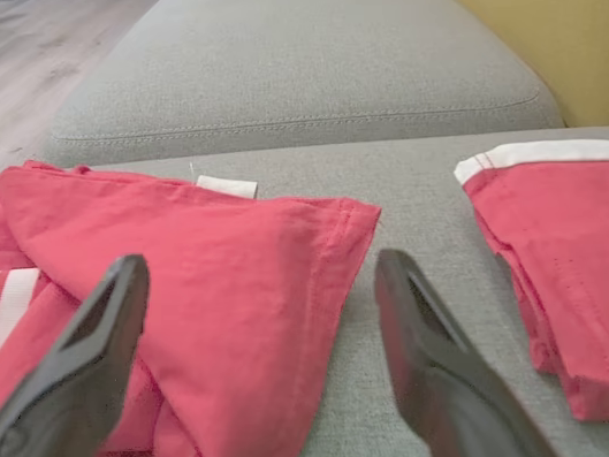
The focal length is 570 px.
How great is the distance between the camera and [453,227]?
0.983 ft

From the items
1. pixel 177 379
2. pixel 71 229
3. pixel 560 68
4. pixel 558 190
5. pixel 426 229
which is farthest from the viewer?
pixel 560 68

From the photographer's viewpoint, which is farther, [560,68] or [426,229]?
[560,68]

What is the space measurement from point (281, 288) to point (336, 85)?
41.7 centimetres

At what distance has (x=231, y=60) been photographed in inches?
25.08

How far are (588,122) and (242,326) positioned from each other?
52.4cm

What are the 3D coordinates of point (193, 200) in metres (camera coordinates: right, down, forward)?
(-0.048, -0.012, 0.241)

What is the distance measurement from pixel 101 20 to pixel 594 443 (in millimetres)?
2804

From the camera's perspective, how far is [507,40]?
30.59 inches

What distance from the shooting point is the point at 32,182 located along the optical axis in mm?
244

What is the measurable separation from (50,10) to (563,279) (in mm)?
3240

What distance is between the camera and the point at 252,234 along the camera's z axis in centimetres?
22.0

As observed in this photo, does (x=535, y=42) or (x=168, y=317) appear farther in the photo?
(x=535, y=42)

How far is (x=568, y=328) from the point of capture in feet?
0.66

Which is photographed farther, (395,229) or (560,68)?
(560,68)

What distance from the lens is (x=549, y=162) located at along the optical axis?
28.2cm

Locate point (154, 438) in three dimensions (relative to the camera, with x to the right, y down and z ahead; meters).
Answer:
(-0.045, 0.063, 0.168)

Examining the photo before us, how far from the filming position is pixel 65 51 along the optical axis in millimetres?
2152

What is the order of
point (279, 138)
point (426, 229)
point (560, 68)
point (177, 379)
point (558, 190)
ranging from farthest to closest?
point (560, 68)
point (279, 138)
point (426, 229)
point (558, 190)
point (177, 379)

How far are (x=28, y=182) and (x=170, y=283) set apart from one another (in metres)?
0.10

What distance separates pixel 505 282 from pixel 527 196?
0.04 metres

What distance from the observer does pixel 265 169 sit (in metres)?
0.38

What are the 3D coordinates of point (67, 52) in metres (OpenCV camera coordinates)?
(-0.933, -0.693, 2.149)
